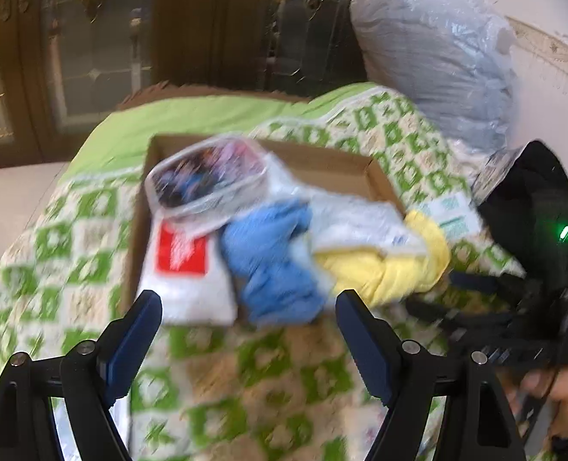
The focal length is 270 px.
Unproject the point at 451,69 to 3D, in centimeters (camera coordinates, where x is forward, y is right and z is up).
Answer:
(37.0, 34.2, 30.6)

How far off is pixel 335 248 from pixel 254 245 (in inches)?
3.04

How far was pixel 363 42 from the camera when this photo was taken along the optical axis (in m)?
0.544

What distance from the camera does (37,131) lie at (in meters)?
0.798

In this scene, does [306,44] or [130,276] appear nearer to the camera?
[130,276]

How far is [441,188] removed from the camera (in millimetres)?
346

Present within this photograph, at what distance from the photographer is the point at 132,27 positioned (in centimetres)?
67.9

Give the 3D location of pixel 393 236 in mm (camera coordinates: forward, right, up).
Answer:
(227, 100, -6)

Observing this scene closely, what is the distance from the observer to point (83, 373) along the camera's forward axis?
0.171ft

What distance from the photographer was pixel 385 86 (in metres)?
0.539

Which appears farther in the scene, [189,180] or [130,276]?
[189,180]

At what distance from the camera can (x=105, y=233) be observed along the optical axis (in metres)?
0.221

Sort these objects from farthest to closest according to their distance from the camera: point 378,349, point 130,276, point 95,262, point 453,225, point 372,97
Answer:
1. point 372,97
2. point 453,225
3. point 95,262
4. point 130,276
5. point 378,349

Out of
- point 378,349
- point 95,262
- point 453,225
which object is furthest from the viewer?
point 453,225

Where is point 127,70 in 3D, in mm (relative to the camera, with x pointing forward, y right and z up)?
(810, -630, 672)

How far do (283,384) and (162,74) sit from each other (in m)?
1.133

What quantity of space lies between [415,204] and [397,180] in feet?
0.165

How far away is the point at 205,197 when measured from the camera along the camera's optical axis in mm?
188

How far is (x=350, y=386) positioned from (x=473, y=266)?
0.702 feet

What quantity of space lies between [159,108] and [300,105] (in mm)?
255

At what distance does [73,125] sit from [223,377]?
1.286 meters

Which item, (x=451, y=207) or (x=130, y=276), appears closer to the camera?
(x=130, y=276)

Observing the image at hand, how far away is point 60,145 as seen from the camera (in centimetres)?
89.2
